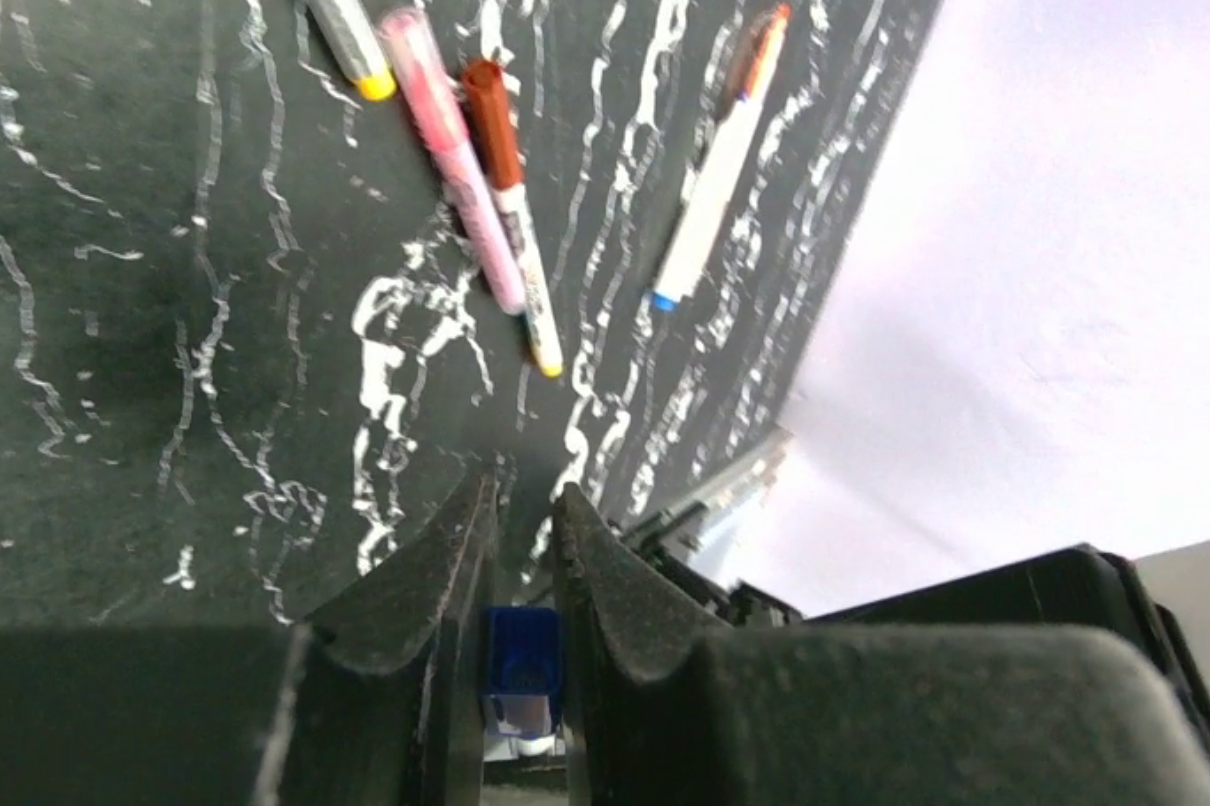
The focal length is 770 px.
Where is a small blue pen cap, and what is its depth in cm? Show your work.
Position in the image: (521, 681)
Edge pixels: (520, 735), (525, 608)
Apparent span = √((525 − 520)² + (735 − 608)²) = 127 px
Real span ≈ 1.9 cm
Depth = focal length × real span / apparent span = 770 × 1.9 / 127 = 11.5 cm
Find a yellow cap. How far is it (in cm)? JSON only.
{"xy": [376, 87], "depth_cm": 19.5}
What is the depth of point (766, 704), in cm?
3.2
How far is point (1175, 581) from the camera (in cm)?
14.6
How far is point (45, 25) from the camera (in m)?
0.14
